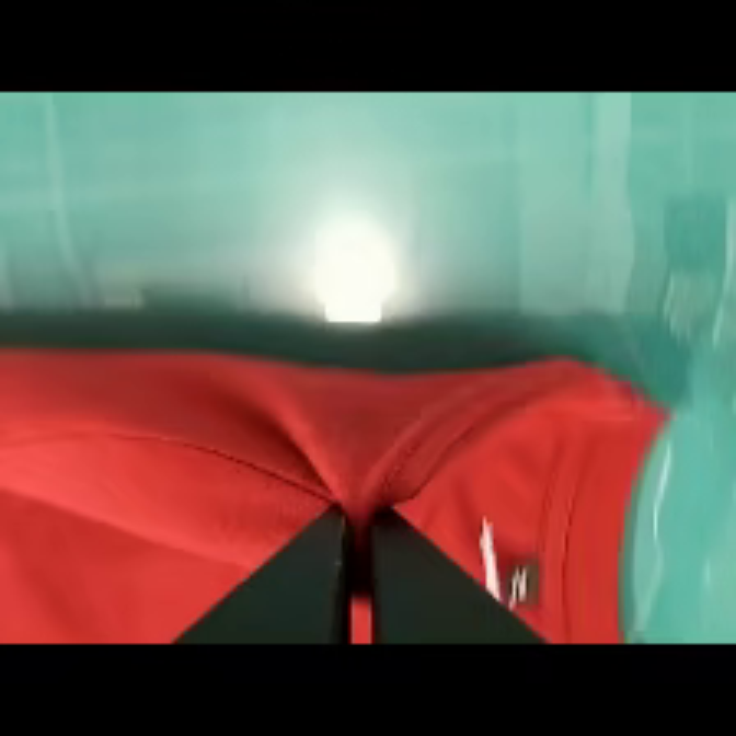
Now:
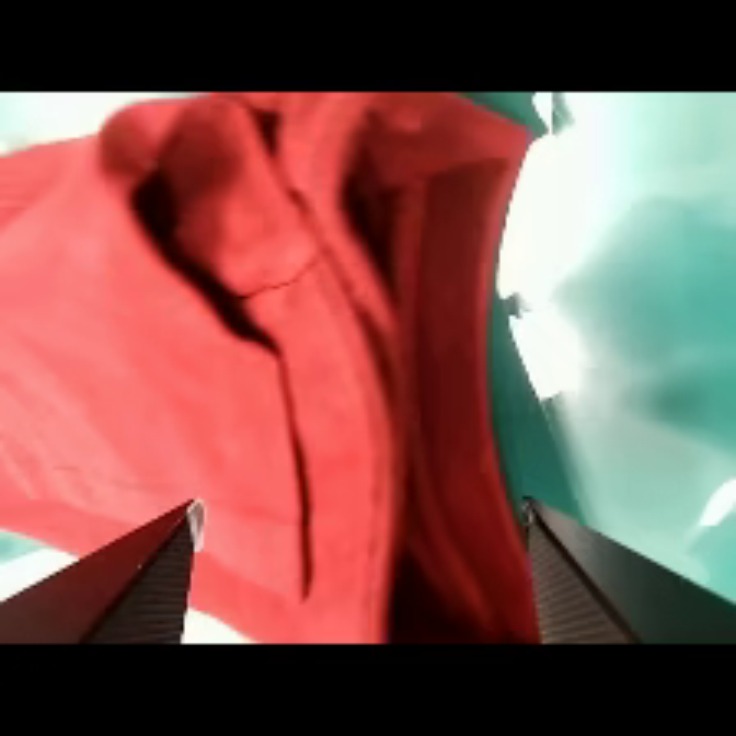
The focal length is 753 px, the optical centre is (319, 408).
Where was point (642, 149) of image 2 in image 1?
[676, 577]
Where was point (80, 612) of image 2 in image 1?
on the gripper
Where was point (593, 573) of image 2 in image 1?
on the gripper
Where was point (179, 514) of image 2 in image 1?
on the gripper
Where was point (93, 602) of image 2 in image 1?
on the gripper
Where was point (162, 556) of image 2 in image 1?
on the gripper
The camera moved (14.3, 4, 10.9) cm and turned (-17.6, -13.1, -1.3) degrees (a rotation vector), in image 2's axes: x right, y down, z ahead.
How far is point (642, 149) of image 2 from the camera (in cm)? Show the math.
Same point in image 1: (676, 577)
Lens distortion: small
Without the rotation = (676, 577) rotated by (17.6, 13.1, 1.3) degrees = (903, 360)
Parallax in x = 903 - 642 = 261 px
Pixels from centre = 903 - 319 = 584 px
Depth = (focal length · move right - pixels from centre · move ahead) / parallax = (753 · 14.3 - 584 · 10.9) / 261 = (10767.9 - 6365.6) / 261 = 4402.3 / 261 = 16.9 cm
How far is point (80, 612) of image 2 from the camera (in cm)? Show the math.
Same point in image 1: it moves with the camera, so can't triangulate
Depth by eye ≈ 11.4 cm
